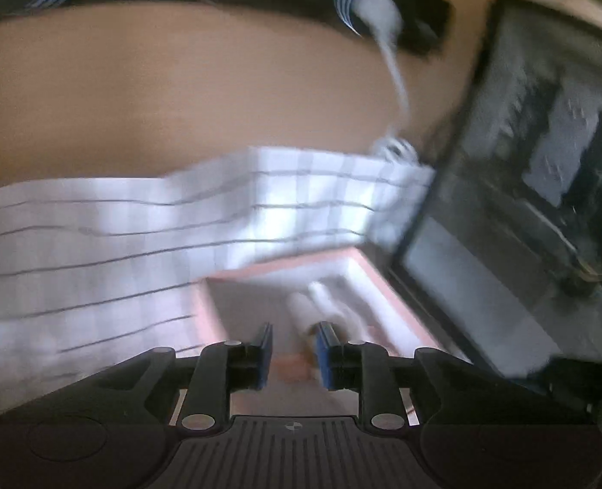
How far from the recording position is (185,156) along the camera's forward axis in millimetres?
274

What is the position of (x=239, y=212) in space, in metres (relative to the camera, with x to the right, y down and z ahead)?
(-0.063, -0.033, 0.328)

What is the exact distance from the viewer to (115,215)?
0.24 m

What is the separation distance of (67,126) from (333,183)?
27.4cm

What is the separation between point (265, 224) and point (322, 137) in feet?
0.37

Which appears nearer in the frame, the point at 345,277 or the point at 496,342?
the point at 496,342

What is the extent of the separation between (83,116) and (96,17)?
83mm

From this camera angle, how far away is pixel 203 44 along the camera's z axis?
0.717ft

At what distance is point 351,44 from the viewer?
27.5 centimetres

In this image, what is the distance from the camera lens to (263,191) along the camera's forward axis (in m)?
0.34

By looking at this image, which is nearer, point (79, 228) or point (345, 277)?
point (79, 228)

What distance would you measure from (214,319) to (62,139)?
0.20 m

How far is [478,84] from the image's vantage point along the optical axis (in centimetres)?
27.7

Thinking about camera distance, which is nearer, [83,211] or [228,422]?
[228,422]

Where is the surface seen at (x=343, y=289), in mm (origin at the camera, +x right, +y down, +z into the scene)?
(52, 55, 393)

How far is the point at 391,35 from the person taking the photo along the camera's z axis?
21.4cm

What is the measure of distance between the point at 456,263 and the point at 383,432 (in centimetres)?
34.2

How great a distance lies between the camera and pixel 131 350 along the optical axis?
0.873ft

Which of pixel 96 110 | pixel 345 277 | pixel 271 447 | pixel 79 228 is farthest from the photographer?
pixel 345 277

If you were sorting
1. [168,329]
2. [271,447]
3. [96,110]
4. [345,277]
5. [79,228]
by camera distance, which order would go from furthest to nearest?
[345,277], [168,329], [79,228], [96,110], [271,447]

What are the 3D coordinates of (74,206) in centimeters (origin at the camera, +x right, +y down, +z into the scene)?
(-18.7, -3.3, 21.8)

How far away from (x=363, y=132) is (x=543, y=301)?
0.28m

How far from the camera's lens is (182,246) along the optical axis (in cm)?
30.8
